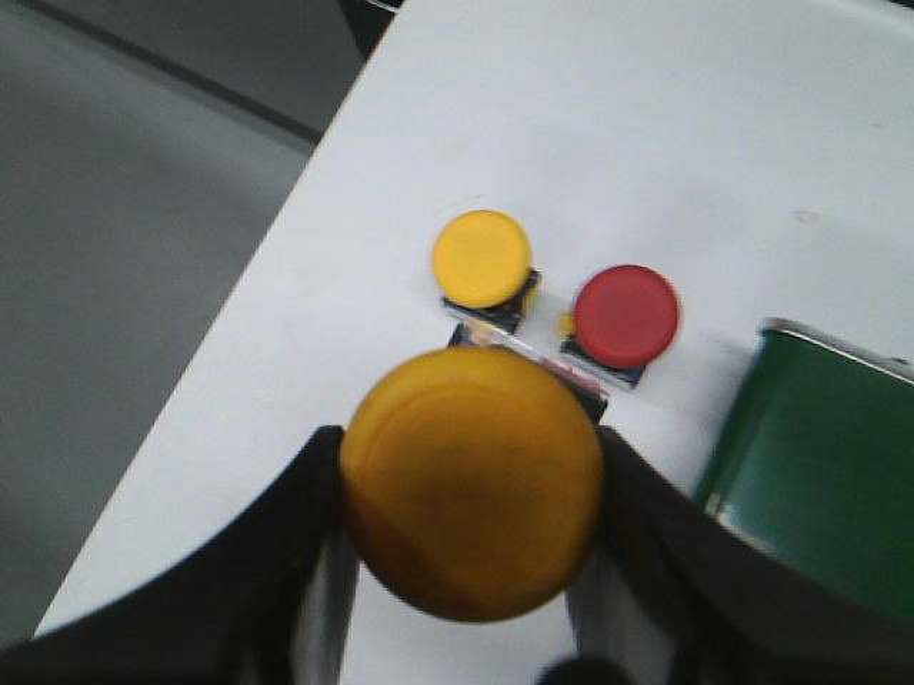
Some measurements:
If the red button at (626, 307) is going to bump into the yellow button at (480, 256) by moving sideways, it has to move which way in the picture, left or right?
Left
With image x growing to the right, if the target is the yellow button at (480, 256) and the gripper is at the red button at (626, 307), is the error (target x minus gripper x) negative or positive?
Negative
